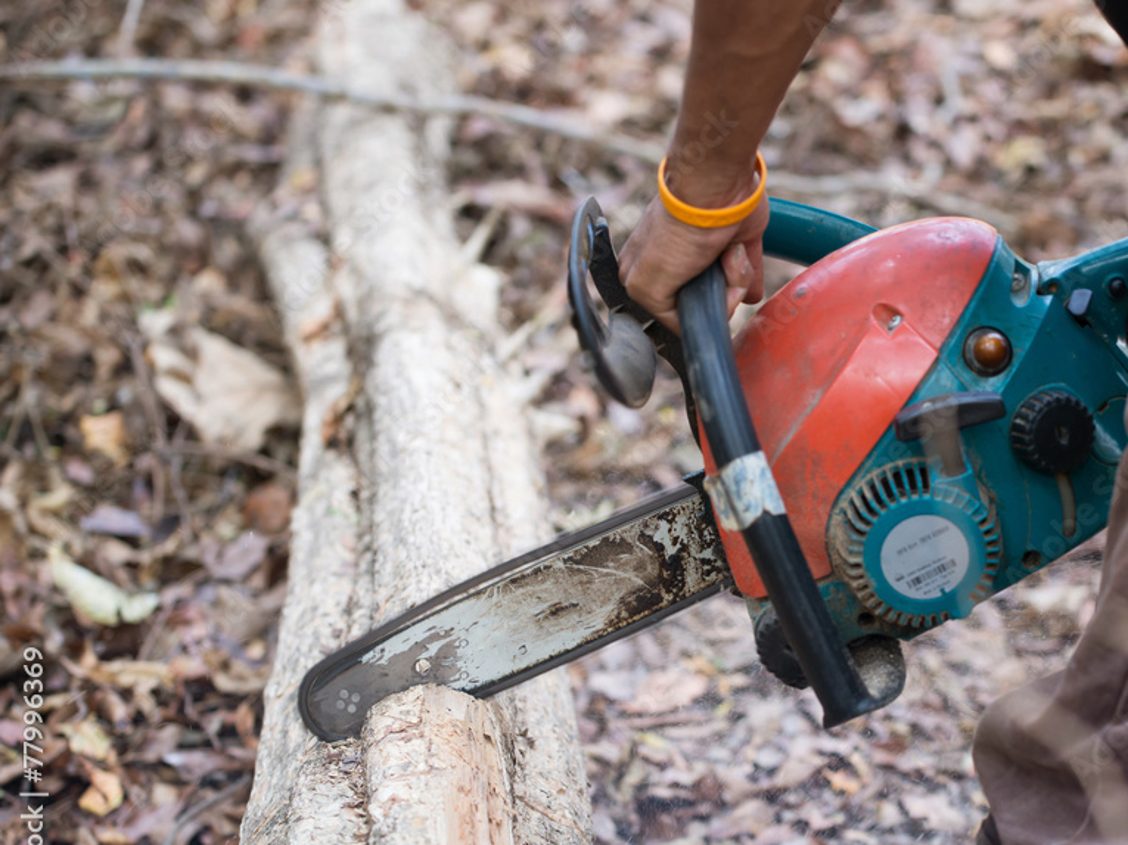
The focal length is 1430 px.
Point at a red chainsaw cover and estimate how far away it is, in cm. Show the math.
Position in the image: (847, 363)
Endpoints: (729, 561), (935, 218)
Size in the image = sqrt((935 - 729)^2 + (561 - 218)^2) = 400 px
Actual size ≈ 22.6 cm
Distance = focal length * actual size / size in the image = 1430 * 22.6 / 400 = 80.8 cm
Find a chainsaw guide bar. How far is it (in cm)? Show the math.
Position in the image: (528, 612)
Endpoints: (301, 710), (717, 533)
Size in the image = sqrt((717 - 301)^2 + (710 - 533)^2) = 452 px
Actual size ≈ 28.0 cm
Distance = focal length * actual size / size in the image = 1430 * 28.0 / 452 = 88.6 cm
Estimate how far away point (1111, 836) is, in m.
0.677
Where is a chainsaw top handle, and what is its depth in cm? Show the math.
Position in the image: (764, 506)
Endpoints: (680, 289), (848, 718)
Size in the image = sqrt((848 - 680)^2 + (718 - 289)^2) = 461 px
Actual size ≈ 24.0 cm
Distance = focal length * actual size / size in the image = 1430 * 24.0 / 461 = 74.4 cm
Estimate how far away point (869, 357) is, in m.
0.799
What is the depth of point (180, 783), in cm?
114.4
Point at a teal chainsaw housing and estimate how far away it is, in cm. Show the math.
Position in the image: (948, 426)
Endpoints: (794, 683), (1019, 258)
Size in the image = sqrt((1019 - 794)^2 + (683 - 258)^2) = 481 px
Actual size ≈ 27.4 cm
Distance = focal length * actual size / size in the image = 1430 * 27.4 / 481 = 81.5 cm
